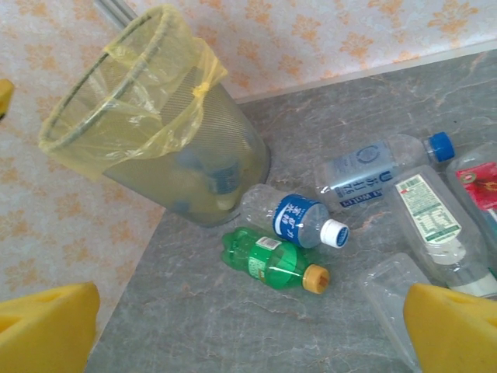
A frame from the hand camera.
- fingertip distance (the green bottle @ column 272, row 260): 28.0 centimetres
